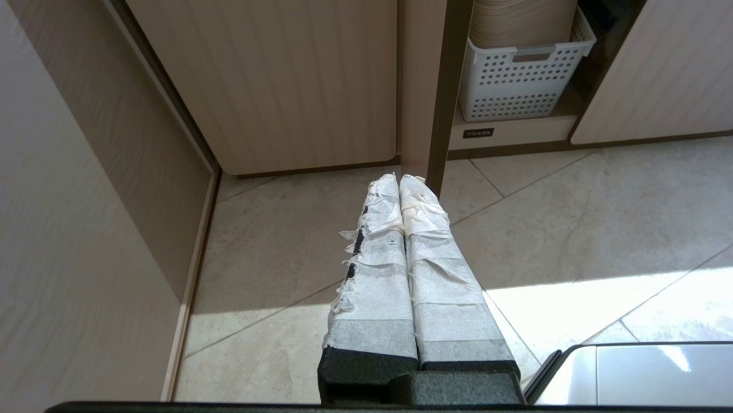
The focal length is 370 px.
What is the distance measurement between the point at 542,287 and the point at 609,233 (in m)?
0.21

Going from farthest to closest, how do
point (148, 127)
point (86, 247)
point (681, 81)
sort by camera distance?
point (681, 81), point (148, 127), point (86, 247)

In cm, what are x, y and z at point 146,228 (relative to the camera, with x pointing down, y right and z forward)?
(2.9, -38.5, 64.2)

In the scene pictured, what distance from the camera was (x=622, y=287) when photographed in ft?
2.41

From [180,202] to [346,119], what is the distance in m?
0.39

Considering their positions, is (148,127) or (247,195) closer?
(148,127)

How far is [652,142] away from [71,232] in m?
1.22

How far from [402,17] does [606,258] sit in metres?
0.63

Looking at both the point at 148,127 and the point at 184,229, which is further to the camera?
the point at 184,229

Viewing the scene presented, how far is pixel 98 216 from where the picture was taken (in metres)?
0.53

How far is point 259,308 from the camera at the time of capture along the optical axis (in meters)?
0.75

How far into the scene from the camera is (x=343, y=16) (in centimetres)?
61.6

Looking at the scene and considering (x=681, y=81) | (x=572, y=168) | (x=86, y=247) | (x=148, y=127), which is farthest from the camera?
(x=572, y=168)

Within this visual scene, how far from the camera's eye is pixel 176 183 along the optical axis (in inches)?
29.69

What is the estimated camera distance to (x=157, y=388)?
63.4cm

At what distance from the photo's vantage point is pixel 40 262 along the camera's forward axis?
1.407ft

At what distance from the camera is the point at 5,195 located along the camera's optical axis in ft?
1.28

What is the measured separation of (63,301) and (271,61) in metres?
0.48

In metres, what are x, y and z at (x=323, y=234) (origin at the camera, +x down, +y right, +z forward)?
(0.052, -0.099, 0.845)

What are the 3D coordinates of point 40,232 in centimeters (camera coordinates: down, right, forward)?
(2.4, -38.4, 43.1)

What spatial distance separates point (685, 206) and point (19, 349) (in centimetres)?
118.7

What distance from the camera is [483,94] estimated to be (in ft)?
2.78

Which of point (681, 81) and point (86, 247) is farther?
point (681, 81)
